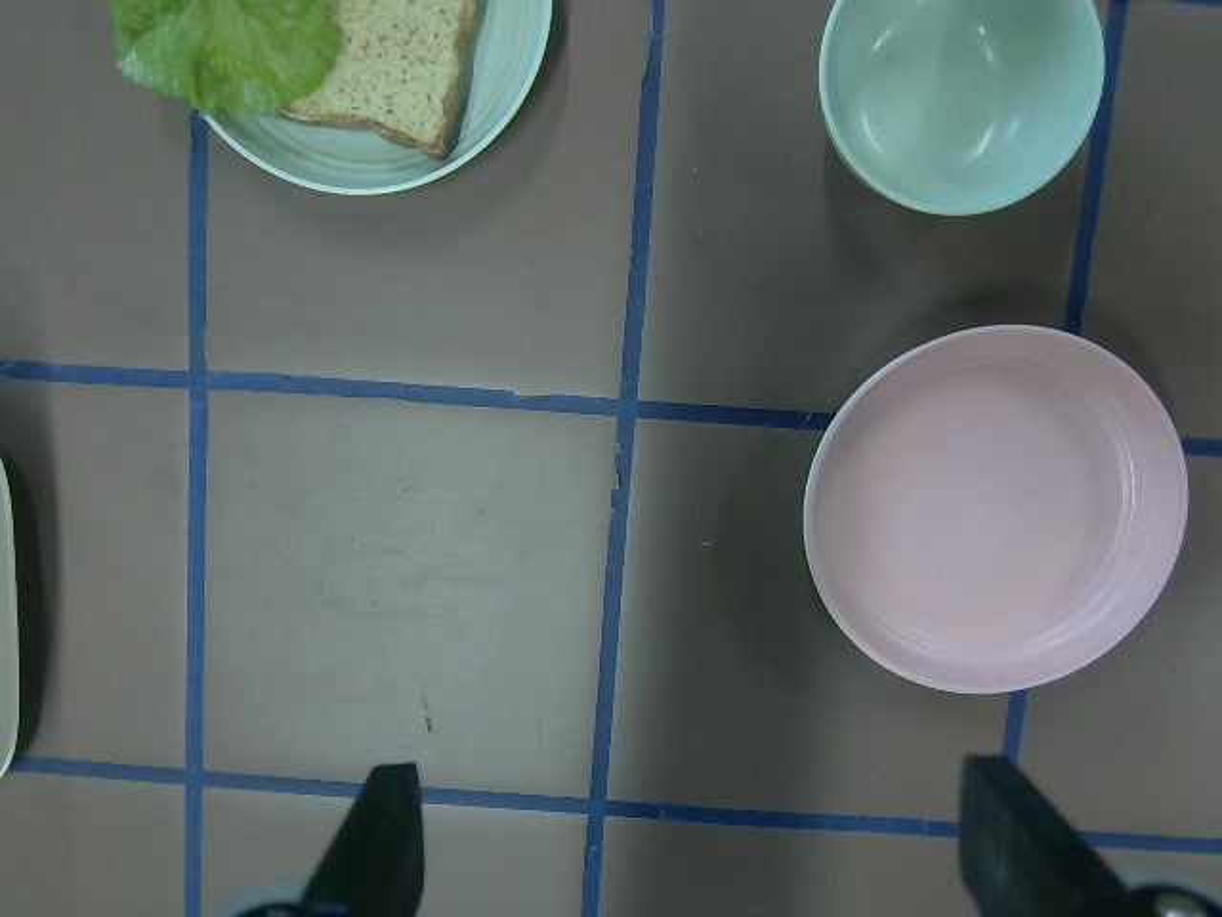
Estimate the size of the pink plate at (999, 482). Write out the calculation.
Real span ≈ 20.6 cm
Edge pixels: (804, 510), (1186, 510)
Span in pixels = 1186 - 804 = 382 px
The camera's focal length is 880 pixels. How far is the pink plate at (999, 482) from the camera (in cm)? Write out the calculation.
Distance = focal length × real span / span in pixels = 880 × 20.6 / 382 = 47.5 cm
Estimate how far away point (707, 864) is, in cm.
53.1
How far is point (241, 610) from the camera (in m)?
0.51
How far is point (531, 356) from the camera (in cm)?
49.1
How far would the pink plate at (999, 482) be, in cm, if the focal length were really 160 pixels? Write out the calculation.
Distance = focal length × real span / span in pixels = 160 × 20.6 / 382 = 8.6 cm
